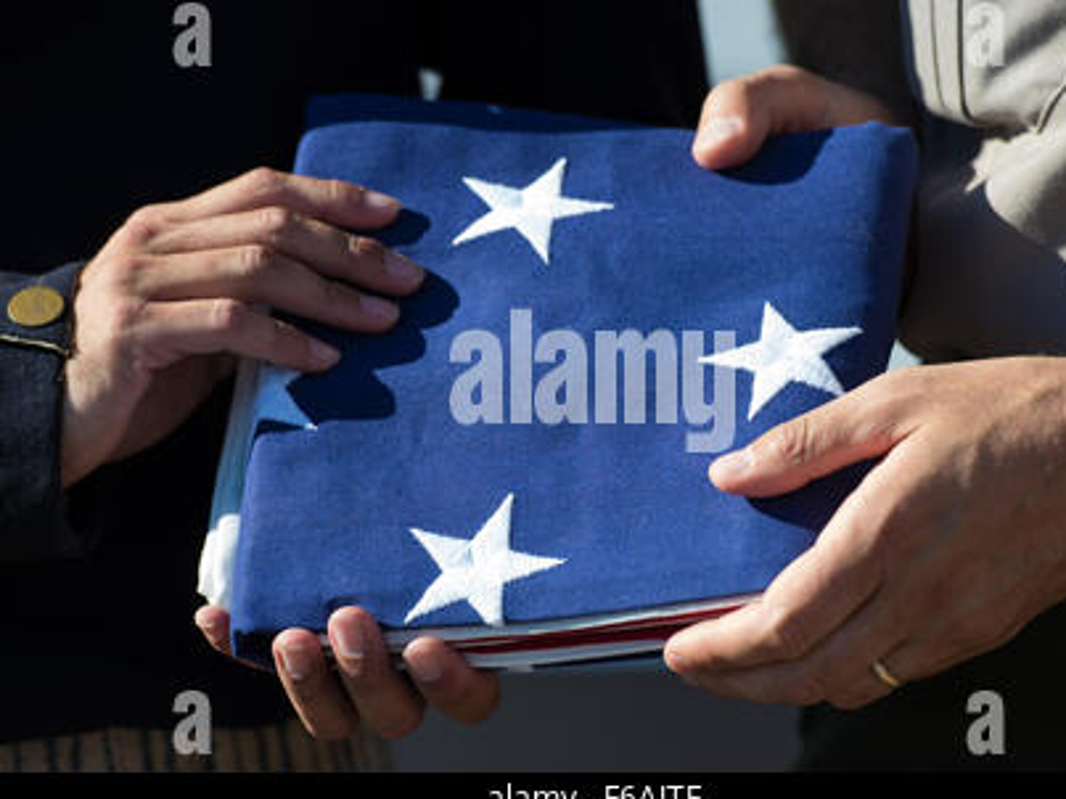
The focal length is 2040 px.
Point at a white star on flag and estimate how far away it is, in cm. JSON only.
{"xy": [477, 567], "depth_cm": 65.6}
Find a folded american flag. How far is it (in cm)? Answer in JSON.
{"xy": [556, 382], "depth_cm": 68.3}
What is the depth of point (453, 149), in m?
0.746
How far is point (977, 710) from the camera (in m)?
0.818
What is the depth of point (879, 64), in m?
0.813
